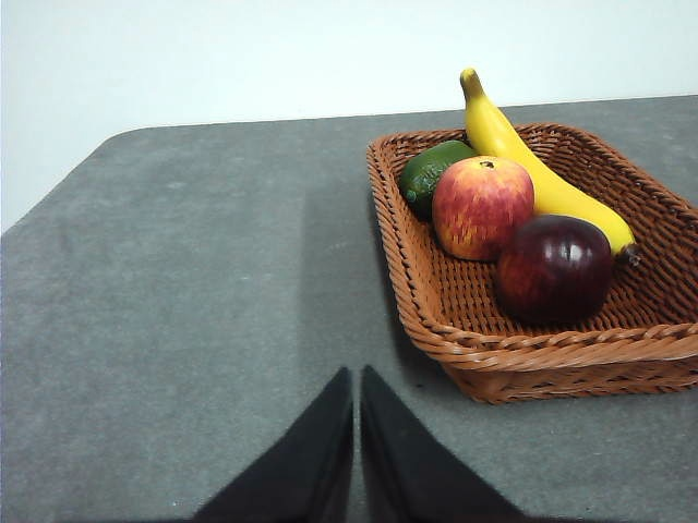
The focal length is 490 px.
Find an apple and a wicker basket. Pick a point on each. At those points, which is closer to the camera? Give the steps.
Apple: at (483, 193), depth: about 32.2 cm
Wicker basket: at (638, 345), depth: about 20.9 cm
Compare the depths: 20.9 < 32.2
Answer: wicker basket
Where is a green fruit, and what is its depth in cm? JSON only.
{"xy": [422, 171], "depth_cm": 39.0}
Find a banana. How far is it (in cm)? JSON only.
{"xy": [493, 136], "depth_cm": 40.0}
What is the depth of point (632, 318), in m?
0.302
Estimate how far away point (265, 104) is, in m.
0.691
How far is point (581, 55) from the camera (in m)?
0.691
